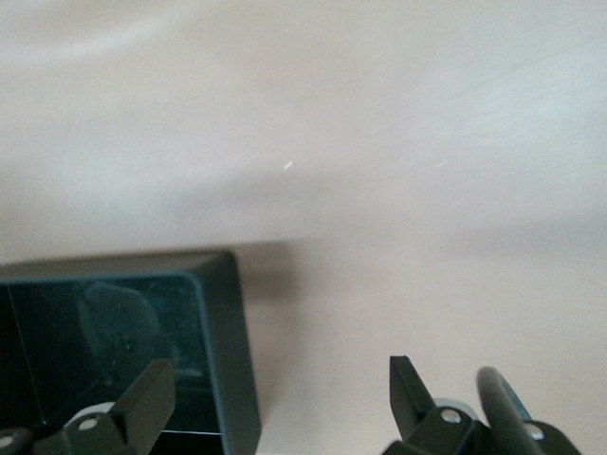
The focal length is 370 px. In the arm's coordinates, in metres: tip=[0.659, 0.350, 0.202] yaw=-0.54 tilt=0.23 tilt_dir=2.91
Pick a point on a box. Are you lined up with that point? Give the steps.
Box: pixel (85, 322)
Where the gripper would land: (338, 250)
Error right in the picture ~ -0.288 m
Error up in the picture ~ -0.092 m
Picture right, in the arm's axes = (cos(yaw), sin(yaw)) = (cos(-0.54), sin(-0.54)) = (0.858, -0.514)
Picture up, in the arm's axes = (-sin(yaw), cos(yaw)) = (0.514, 0.858)
Move = error right * picture right + error up * picture up = -0.288 * (0.858, -0.514) + (-0.092) * (0.514, 0.858) = (-0.294, 0.069) m
Target = tip + move = (0.659, 0.350) + (-0.294, 0.069) = (0.365, 0.419) m
Distance to move = sqrt((-0.294)**2 + 0.069**2) = 0.302 m
Lined up (within 0.02 m)? 0.302 >= 0.02, so no
